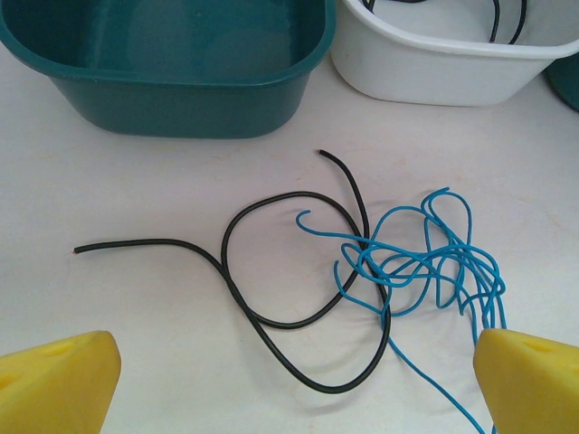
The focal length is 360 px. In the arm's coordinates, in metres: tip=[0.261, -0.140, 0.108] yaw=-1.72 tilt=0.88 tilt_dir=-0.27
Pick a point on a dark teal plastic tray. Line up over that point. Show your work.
Dark teal plastic tray: pixel (174, 68)
Spot straight below the gripper: (269, 361)
Offset right in the image: about -0.068 m
Offset up in the image: about 0.183 m
Image right, in the arm's axes = (cos(yaw), sin(yaw)) = (cos(-1.72), sin(-1.72)) = (-0.149, -0.989)
Image up, in the arm's axes = (-sin(yaw), cos(yaw)) = (0.989, -0.149)
Move = offset right * image right + offset up * image up = -0.068 * (-0.149, -0.989) + 0.183 * (0.989, -0.149) = (0.191, 0.040) m
New position = tip + move = (0.261, -0.140) + (0.191, 0.040) = (0.452, -0.100) m
Length of the move = sqrt(0.191^2 + 0.040^2) = 0.195 m
Lined up before the move (within 0.02 m)? 0.195 >= 0.02, so no
